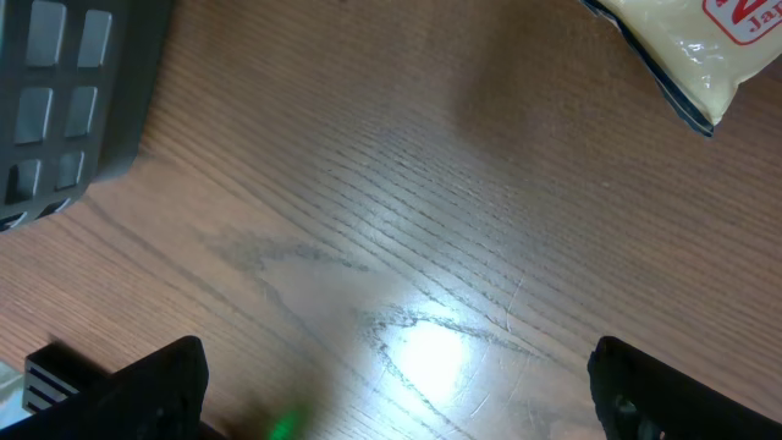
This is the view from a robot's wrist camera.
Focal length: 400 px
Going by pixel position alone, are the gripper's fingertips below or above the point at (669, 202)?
below

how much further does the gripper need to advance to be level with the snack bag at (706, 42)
7.2 centimeters

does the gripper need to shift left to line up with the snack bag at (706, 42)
no

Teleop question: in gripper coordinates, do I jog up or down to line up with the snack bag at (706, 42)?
up

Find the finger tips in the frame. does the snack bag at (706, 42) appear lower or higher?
higher

